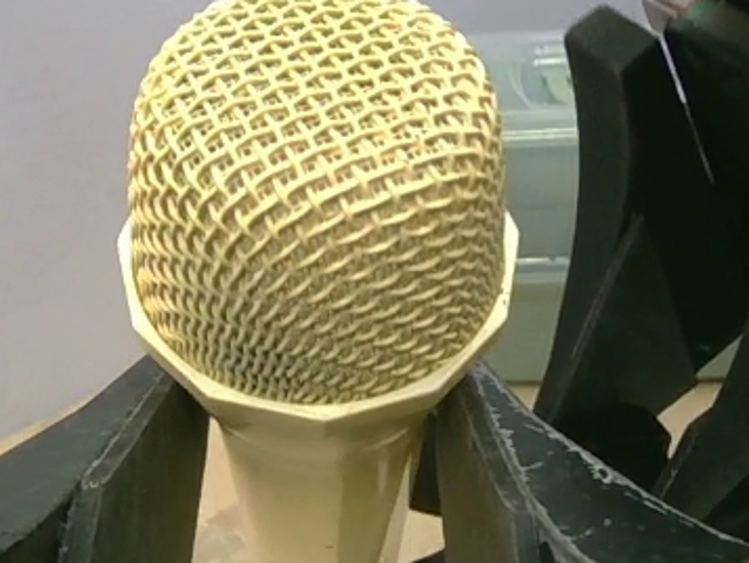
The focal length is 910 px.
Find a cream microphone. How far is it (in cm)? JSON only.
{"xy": [317, 240], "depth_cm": 9.4}
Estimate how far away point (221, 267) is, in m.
0.097
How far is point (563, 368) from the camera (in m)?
0.207
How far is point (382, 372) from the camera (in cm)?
10.4
